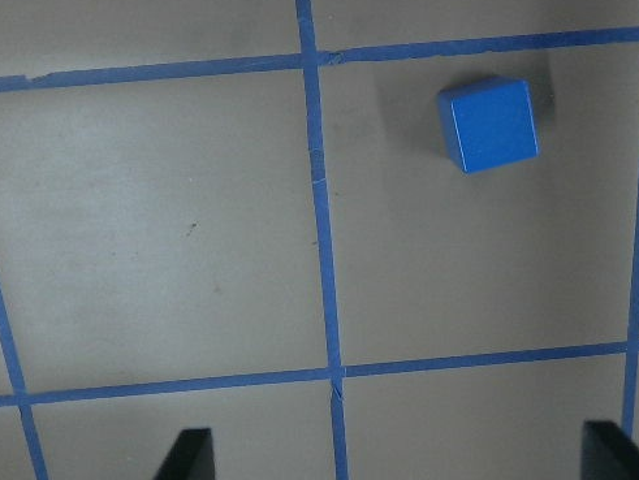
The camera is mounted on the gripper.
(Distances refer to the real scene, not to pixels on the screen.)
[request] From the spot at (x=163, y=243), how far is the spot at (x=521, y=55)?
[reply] 0.286 m
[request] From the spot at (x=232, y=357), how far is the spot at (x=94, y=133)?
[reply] 0.194 m
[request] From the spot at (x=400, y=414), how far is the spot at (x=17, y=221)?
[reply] 0.325 m
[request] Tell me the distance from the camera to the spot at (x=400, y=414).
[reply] 0.494 m
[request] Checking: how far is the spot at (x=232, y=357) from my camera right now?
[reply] 0.478 m
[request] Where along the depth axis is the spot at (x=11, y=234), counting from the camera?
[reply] 0.447 m
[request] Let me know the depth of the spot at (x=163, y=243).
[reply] 0.449 m
